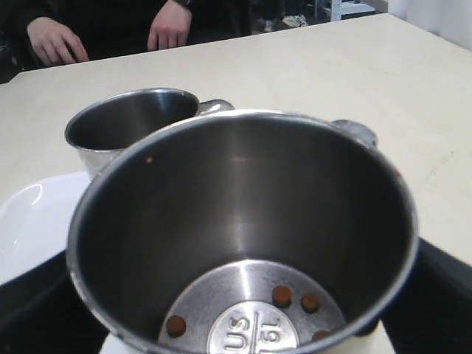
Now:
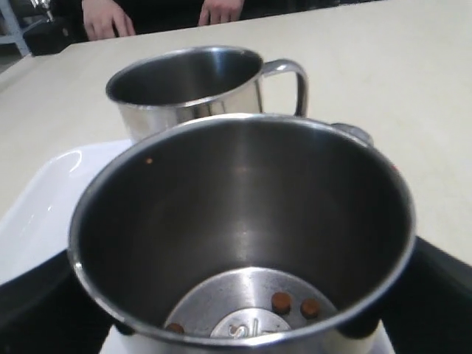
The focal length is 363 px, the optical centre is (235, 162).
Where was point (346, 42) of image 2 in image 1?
[281, 67]
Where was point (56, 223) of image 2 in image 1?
[23, 252]
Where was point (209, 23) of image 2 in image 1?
[157, 47]
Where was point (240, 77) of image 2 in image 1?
[182, 114]
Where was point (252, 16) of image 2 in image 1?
[198, 40]
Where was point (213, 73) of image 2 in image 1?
[159, 111]
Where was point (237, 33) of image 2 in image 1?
[185, 59]
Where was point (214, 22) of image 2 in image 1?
[163, 46]
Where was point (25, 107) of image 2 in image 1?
out of view
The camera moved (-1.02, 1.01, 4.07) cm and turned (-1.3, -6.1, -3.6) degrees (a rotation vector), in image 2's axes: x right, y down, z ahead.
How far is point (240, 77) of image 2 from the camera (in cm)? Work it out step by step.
In image 1: (182, 114)
Lens distortion: small
Corrected for the turn = (182, 114) rotated by (1.3, 6.1, 3.6) degrees = (224, 104)
Parallax in y = 104 - 77 = 27 px
Pixels from centre = 104 - 162 = -58 px
Depth = (focal length * move down - pixels from centre * move ahead) / parallax = (363 * 1.01 - (-58) * 4.07) / 27 = (366.63 - (-236.06)) / 27 = 602.69 / 27 = 22.3 cm
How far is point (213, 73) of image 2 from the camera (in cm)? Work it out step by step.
In image 1: (159, 111)
Lens distortion: small
Corrected for the turn = (159, 111) rotated by (1.3, 6.1, 3.6) degrees = (202, 100)
Parallax in y = 100 - 73 = 27 px
Pixels from centre = 100 - 162 = -62 px
Depth = (focal length * move down - pixels from centre * move ahead) / parallax = (363 * 1.01 - (-62) * 4.07) / 27 = (366.63 - (-252.34)) / 27 = 618.97 / 27 = 22.9 cm
